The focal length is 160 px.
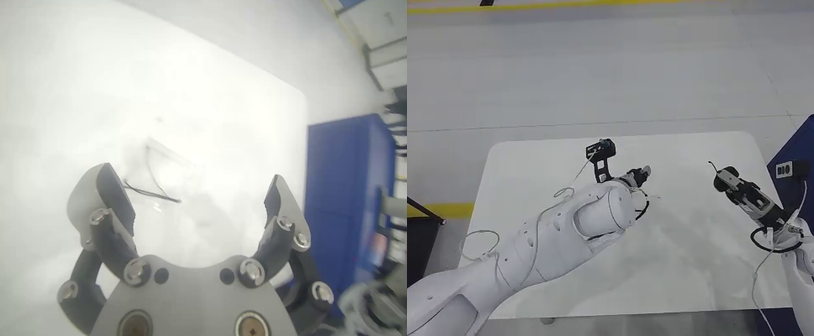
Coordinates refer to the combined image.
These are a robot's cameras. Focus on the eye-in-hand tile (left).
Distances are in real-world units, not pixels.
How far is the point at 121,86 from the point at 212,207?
0.905ft

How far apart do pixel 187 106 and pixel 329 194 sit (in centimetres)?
53.3

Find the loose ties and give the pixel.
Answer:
(148,191)

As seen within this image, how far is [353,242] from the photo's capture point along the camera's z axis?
17.44 inches

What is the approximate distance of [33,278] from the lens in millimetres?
180

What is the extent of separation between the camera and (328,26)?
2.215 meters

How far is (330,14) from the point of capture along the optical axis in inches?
90.91

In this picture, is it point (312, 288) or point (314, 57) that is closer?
point (312, 288)

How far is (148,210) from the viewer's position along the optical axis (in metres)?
0.261

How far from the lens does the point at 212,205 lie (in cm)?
32.8

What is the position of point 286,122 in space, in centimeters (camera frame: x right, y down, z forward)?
(23.8, -13.2, 45.1)

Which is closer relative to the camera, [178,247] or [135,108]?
[135,108]

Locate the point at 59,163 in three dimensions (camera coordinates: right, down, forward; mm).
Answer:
(-202, -6, 199)

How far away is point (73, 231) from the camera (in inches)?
8.17

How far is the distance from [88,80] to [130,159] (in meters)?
0.132

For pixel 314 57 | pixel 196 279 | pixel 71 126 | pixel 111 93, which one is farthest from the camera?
pixel 314 57

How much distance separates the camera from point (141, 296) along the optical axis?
50 mm

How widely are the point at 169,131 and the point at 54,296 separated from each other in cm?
30.9
